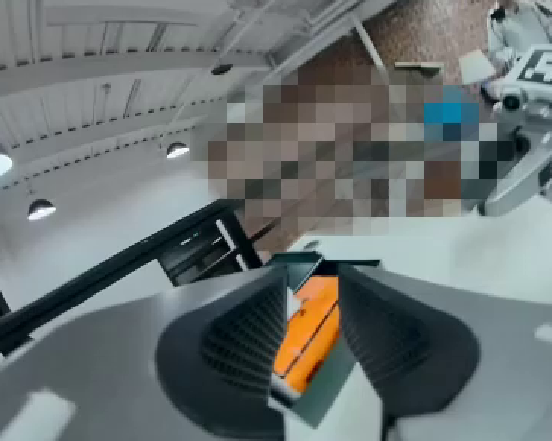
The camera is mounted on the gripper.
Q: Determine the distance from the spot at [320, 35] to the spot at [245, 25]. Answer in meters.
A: Best guess: 1.45 metres.
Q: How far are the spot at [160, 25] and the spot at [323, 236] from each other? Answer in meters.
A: I get 3.07 metres.
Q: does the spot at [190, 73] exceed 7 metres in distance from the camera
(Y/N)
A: N
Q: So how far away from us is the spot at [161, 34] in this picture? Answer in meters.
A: That's 2.17 metres.
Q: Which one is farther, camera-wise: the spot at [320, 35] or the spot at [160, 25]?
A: The spot at [320, 35] is the more distant one.
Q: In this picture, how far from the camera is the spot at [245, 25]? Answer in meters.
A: Depth: 2.13 metres.
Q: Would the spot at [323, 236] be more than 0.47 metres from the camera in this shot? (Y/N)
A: Y
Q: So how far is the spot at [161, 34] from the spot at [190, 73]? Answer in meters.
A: I'd say 1.21 metres.
